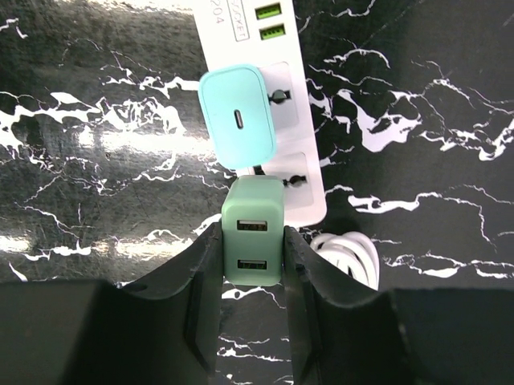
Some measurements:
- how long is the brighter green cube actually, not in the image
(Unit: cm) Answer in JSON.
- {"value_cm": 5.2}
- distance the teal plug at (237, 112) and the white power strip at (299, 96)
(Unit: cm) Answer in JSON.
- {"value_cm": 5.2}
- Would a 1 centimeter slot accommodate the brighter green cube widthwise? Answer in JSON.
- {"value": false}
